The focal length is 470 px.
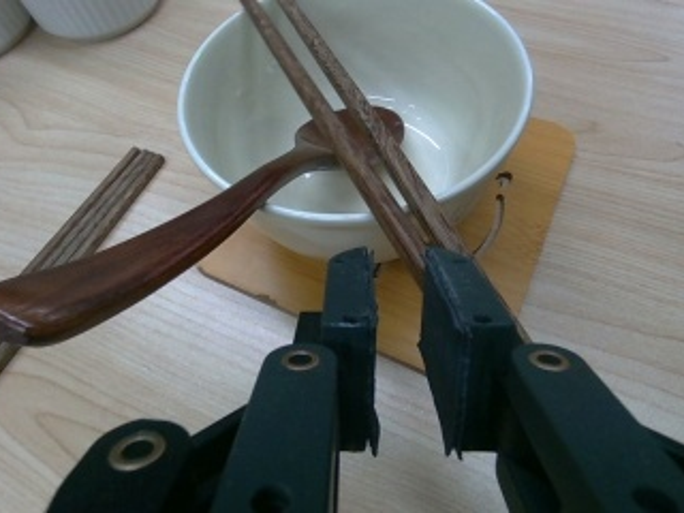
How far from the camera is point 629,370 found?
6.55 inches

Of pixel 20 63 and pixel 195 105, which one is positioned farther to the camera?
pixel 20 63

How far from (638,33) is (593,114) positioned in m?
0.071

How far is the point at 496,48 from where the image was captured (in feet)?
0.546

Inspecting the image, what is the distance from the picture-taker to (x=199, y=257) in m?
0.086

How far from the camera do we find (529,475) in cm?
6.7

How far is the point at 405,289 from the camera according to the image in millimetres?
188

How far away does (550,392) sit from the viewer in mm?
62

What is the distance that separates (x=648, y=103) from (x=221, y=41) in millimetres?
205

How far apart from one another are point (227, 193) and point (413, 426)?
11.1 centimetres

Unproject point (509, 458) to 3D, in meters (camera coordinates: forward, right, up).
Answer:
(0.072, 0.027, -0.032)

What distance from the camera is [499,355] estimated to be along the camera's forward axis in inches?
2.91

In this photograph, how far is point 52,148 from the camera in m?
0.255

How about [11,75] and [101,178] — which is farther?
[11,75]

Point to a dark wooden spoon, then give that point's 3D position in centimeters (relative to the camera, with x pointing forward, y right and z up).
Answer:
(148,261), at (7.6, -3.1, -0.1)

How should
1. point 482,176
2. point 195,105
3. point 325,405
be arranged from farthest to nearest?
point 195,105
point 482,176
point 325,405

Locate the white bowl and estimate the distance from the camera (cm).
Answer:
(482, 129), 18.0 cm

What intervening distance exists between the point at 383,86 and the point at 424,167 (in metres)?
0.044

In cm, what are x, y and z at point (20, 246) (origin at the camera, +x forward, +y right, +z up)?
(22.5, -15.3, 0.5)
